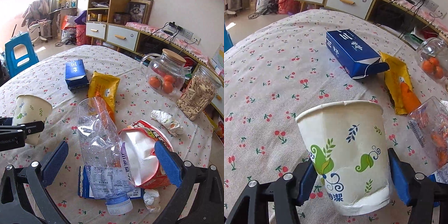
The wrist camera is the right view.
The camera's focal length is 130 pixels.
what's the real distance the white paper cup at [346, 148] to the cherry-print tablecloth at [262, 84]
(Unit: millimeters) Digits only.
169

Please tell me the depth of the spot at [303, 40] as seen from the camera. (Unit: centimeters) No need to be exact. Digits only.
25

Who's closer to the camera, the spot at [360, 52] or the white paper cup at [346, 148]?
white paper cup at [346, 148]

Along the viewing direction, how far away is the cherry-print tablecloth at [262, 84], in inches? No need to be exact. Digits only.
7

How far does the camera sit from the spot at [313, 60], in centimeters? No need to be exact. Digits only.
22

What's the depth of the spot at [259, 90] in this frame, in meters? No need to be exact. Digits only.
0.17

